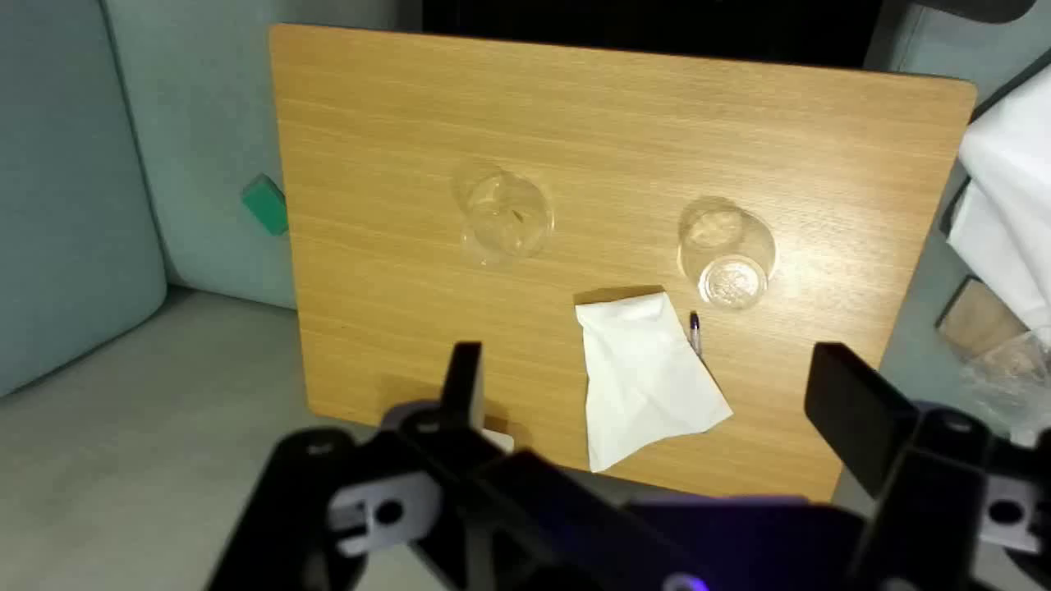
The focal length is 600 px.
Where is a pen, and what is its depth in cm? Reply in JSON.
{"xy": [695, 321], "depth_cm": 62.2}
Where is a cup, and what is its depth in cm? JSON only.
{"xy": [727, 249], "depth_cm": 58.2}
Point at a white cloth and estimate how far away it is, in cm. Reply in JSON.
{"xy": [654, 396], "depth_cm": 66.7}
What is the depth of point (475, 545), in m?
0.098
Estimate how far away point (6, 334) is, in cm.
87.9
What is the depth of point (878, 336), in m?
0.583
